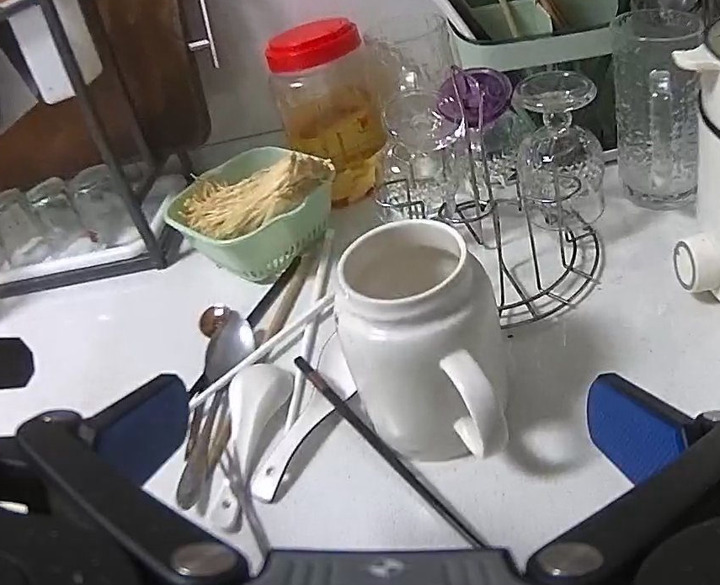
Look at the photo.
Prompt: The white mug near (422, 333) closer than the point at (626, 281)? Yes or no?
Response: yes

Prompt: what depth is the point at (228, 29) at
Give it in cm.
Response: The camera is 61.0 centimeters from the point at (228, 29).

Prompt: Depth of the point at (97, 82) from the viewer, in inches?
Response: That's 22.0 inches.

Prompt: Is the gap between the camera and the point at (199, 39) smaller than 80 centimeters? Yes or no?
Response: yes

